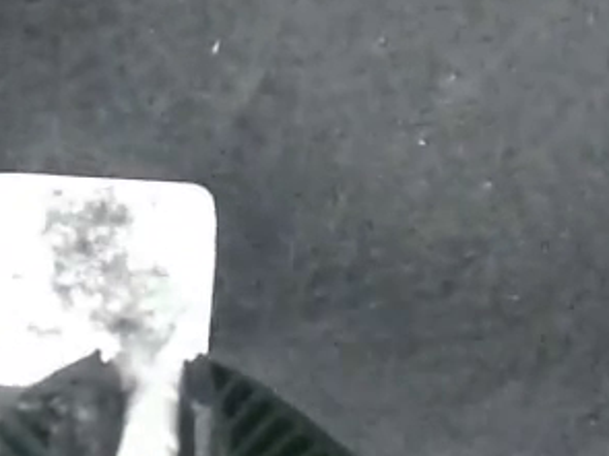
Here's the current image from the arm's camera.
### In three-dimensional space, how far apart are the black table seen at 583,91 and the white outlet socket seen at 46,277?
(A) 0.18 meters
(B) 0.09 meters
(B)

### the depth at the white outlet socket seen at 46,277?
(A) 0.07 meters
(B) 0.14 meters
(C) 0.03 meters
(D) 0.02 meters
(B)

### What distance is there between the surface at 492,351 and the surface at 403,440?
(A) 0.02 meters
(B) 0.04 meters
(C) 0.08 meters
(A)

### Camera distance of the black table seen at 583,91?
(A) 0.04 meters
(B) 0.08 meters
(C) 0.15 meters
(C)

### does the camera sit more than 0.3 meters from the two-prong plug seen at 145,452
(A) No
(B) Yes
(A)

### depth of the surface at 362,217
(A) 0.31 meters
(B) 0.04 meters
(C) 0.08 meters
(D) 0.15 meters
(D)

